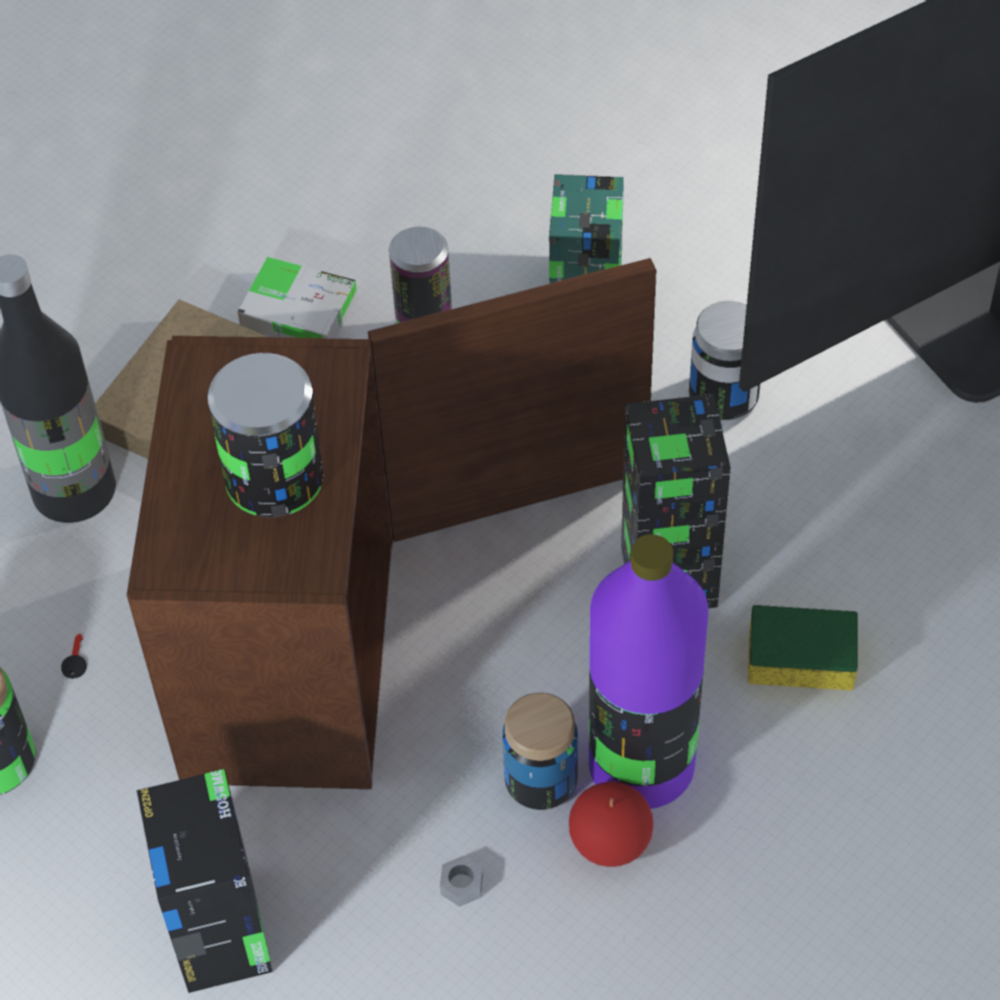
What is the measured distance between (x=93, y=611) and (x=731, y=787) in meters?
0.569

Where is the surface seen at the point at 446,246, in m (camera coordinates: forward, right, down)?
(2.106, -0.048, -0.225)

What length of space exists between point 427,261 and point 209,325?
0.232 meters

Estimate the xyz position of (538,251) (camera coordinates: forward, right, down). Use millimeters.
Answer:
(2273, 37, -238)

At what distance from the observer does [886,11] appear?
96.41 inches

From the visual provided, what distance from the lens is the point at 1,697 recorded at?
73.34 inches

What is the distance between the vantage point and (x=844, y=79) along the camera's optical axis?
1810 millimetres

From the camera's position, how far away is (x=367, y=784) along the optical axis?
1936mm

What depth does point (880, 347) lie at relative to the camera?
2.195 m

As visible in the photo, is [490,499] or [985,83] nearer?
[985,83]

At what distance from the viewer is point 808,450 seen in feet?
6.987

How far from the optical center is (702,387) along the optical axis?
6.954 feet

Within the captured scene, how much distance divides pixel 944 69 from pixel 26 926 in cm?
99.4

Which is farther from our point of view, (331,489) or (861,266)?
(861,266)

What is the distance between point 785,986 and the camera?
72.27 inches

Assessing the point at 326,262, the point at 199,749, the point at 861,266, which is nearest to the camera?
the point at 199,749

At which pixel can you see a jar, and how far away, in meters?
(540,751), 1.850 meters

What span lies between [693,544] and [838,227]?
11.35 inches
